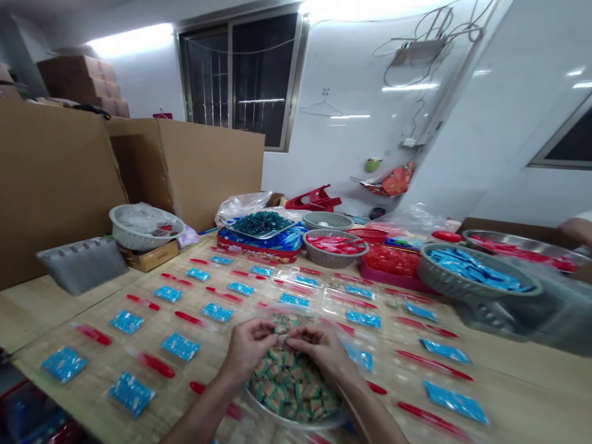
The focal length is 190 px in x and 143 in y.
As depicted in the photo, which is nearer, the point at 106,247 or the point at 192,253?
the point at 106,247

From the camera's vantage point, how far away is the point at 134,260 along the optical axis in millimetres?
529

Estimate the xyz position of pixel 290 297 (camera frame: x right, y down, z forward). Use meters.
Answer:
(-0.019, 0.287, 0.565)

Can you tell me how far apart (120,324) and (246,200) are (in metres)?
0.750

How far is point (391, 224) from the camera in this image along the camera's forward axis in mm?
1126

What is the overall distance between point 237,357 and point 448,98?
2168mm

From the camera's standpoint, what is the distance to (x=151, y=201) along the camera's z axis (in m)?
0.701

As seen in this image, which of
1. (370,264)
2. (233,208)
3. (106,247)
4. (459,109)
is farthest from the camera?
(459,109)

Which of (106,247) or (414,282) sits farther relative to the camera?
(414,282)

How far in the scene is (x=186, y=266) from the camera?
2.010ft

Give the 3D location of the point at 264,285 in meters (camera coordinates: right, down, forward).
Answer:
(-0.101, 0.261, 0.594)

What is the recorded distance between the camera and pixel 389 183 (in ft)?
6.010

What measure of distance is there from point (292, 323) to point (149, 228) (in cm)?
55.2

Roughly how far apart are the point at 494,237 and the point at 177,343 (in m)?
1.450

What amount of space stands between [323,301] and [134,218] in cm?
64.1

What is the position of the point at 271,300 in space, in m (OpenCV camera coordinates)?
(-0.071, 0.288, 0.532)

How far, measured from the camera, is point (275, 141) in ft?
6.818

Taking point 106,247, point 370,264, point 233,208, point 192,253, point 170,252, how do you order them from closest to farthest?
1. point 106,247
2. point 170,252
3. point 192,253
4. point 370,264
5. point 233,208

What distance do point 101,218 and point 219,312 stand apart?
2.040ft

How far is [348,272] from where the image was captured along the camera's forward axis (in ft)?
2.482

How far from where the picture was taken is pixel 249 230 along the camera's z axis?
71.6 cm

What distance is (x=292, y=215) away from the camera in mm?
953
